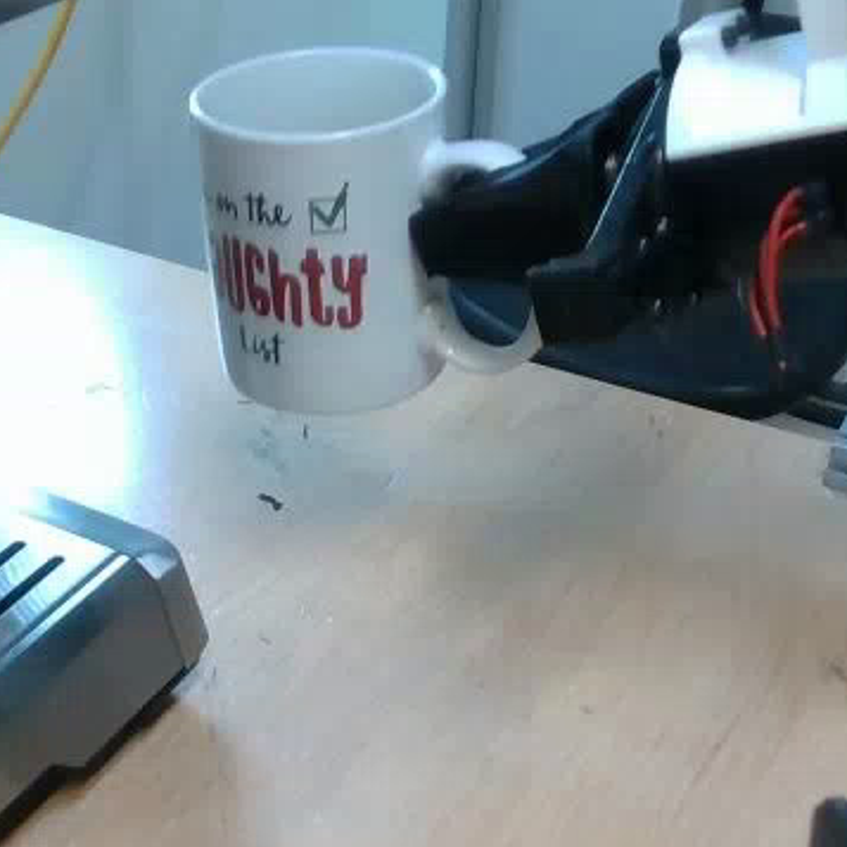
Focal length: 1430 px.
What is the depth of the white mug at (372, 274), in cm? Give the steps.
Real span ≈ 11.8 cm
Edge pixels: (344, 48), (389, 403)
Apparent span = √((389 - 344)² + (403 - 48)²) = 358 px
Distance = focal length · real span / apparent span = 1430 · 11.8 / 358 = 47.1 cm
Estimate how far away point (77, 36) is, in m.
1.380
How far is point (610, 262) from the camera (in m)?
0.366
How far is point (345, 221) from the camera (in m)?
0.434
